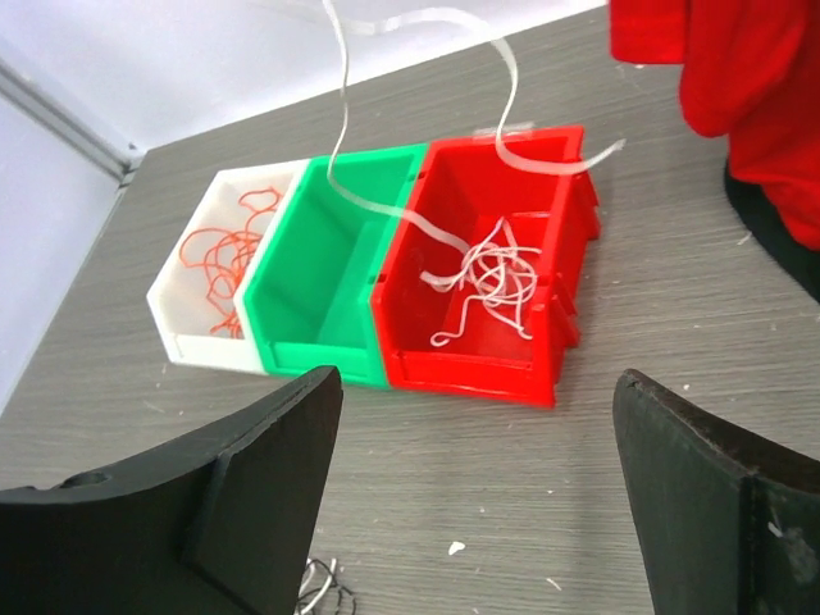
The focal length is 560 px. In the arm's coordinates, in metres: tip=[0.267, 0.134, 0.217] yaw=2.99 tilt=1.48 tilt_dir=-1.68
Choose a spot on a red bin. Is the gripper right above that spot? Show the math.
Red bin: pixel (496, 365)
Going straight down, the gripper lands at: (628, 537)
Offset right in the picture: about -0.056 m
Offset up in the picture: about 0.096 m
Picture right, in the arm's axes = (cos(yaw), sin(yaw)) = (cos(2.99), sin(2.99)) = (-0.989, 0.151)
Picture up, in the arm's axes = (-sin(yaw), cos(yaw)) = (-0.151, -0.989)
Move = offset right * picture right + offset up * picture up = -0.056 * (-0.989, 0.151) + 0.096 * (-0.151, -0.989) = (0.041, -0.103) m
New position = tip + move = (0.267, 0.134) + (0.041, -0.103) = (0.308, 0.031) m
Distance to move = sqrt(0.041^2 + (-0.103)^2) = 0.111 m
Lined up (within 0.02 m)? 0.111 >= 0.02, so no
